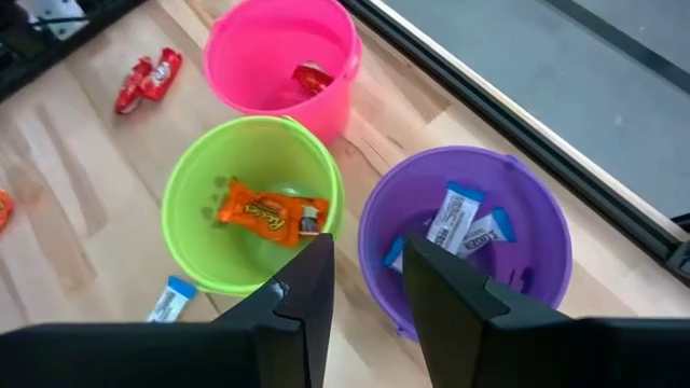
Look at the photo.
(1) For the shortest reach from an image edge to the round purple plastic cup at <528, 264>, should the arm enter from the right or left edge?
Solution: right
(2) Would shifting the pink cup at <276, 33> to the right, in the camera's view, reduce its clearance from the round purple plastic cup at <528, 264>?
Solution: yes
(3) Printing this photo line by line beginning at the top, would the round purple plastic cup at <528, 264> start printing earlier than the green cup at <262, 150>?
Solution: no
